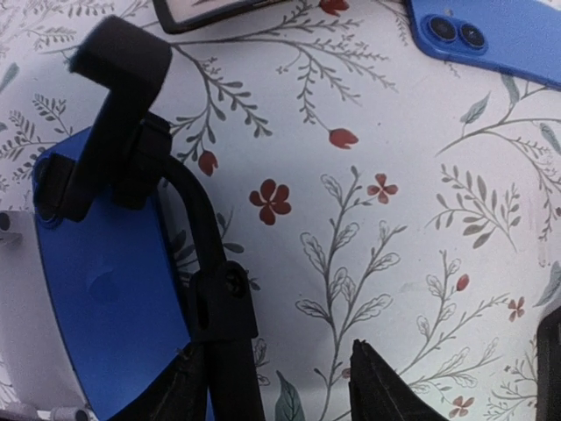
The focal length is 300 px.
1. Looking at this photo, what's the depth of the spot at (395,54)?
Approximately 122 millimetres
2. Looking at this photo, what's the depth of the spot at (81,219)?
Approximately 104 millimetres
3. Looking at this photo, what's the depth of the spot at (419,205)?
Approximately 115 millimetres
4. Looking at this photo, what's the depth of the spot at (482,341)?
Approximately 107 millimetres
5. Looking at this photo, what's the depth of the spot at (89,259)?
Approximately 114 millimetres
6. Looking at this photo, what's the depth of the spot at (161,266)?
Approximately 111 millimetres
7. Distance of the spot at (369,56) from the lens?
Approximately 123 millimetres
